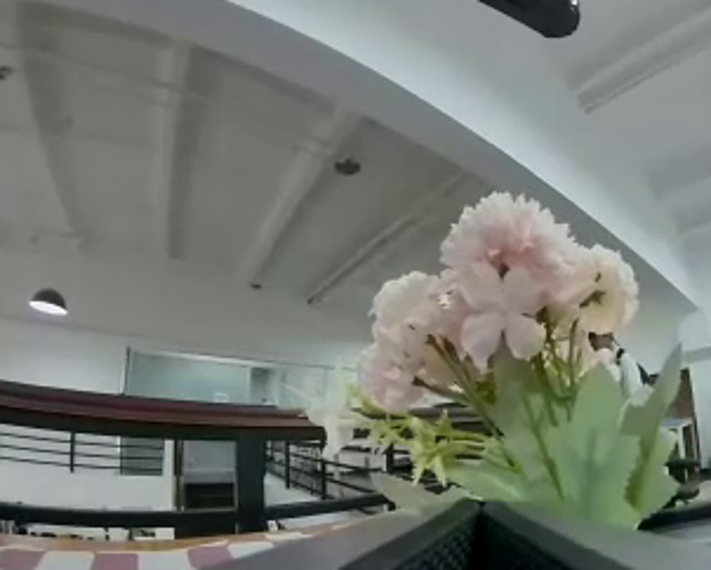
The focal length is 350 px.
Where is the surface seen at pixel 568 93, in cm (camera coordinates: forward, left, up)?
(267.7, -180.4, 184.4)

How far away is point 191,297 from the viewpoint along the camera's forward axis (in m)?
6.83

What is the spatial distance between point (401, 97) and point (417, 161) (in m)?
2.29

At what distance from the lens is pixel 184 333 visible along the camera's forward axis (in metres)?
6.72

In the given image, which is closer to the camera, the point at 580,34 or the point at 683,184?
the point at 580,34

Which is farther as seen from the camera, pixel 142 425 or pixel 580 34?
pixel 580 34

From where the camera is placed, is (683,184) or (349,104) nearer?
(349,104)

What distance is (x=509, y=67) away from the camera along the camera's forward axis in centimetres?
219.2

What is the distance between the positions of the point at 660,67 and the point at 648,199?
64.76 inches

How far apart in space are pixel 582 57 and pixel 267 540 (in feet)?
12.85

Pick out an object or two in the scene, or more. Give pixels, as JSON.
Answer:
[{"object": "flowers", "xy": [500, 295]}]

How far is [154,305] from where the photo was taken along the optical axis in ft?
21.27

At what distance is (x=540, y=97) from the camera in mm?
2325

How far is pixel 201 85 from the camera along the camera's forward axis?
10.111 ft

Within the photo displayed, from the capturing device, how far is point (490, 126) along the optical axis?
177.2 centimetres

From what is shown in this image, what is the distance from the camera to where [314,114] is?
3326 mm

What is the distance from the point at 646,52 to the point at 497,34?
4.705 ft

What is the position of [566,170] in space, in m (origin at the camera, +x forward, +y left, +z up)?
(2.128, -1.402, 0.846)
